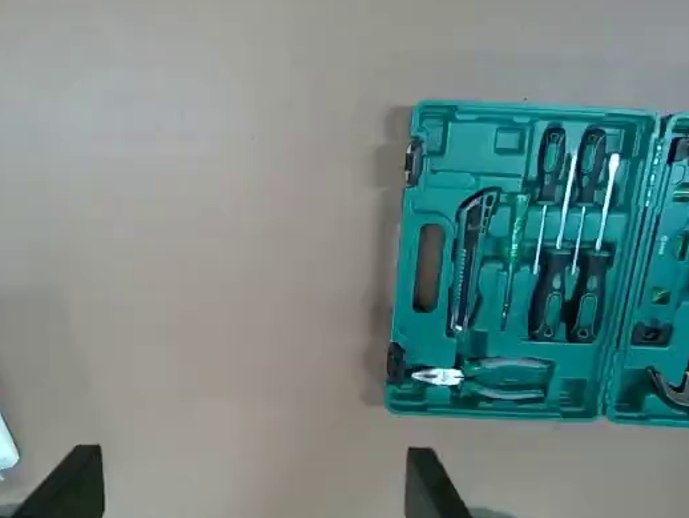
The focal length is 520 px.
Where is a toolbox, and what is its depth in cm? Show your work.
Position in the image: (553, 270)
Opposite edges: (546, 417), (560, 107)
Span in the image = sqrt((560 - 546)**2 + (417 - 107)**2) = 310 px
Real span ~ 35.3 cm
Distance from the camera = focal length * real span / span in the image = 520 * 35.3 / 310 = 59.2 cm
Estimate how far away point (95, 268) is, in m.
0.615
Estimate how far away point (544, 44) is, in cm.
54.4
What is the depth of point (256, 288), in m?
0.616
